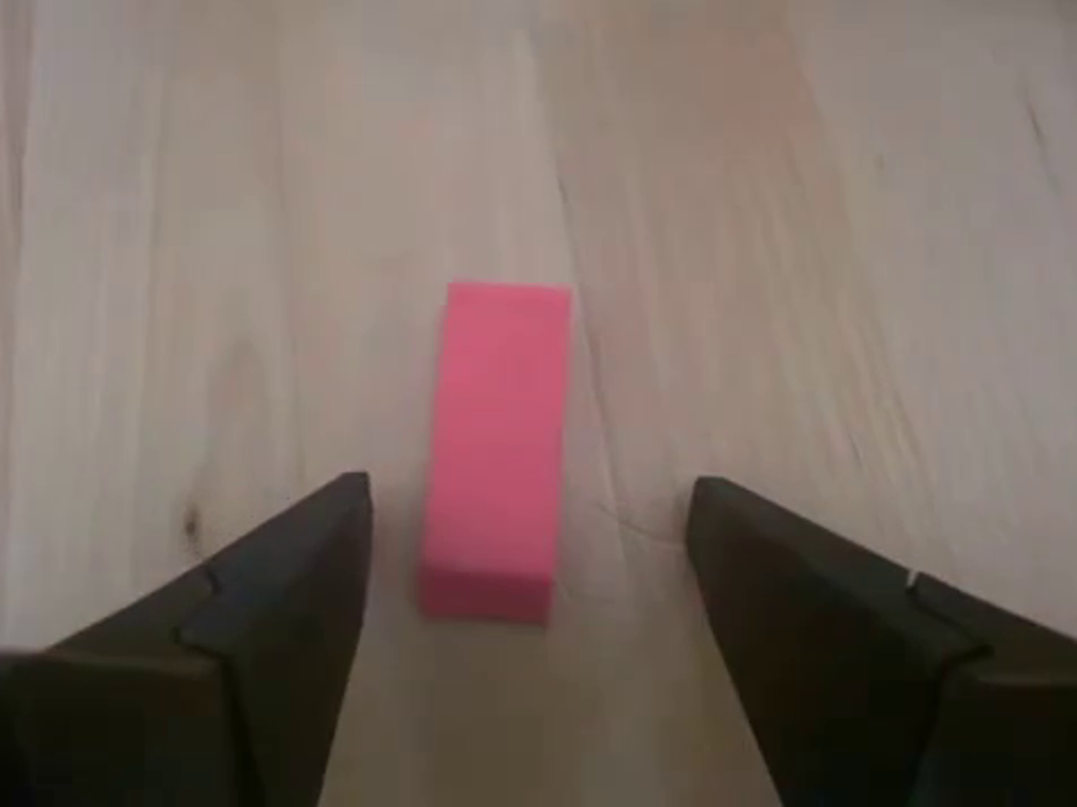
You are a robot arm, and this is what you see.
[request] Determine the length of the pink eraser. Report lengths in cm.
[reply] 4.8
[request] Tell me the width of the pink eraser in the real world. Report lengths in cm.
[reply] 1.8
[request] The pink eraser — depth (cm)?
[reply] 10.0
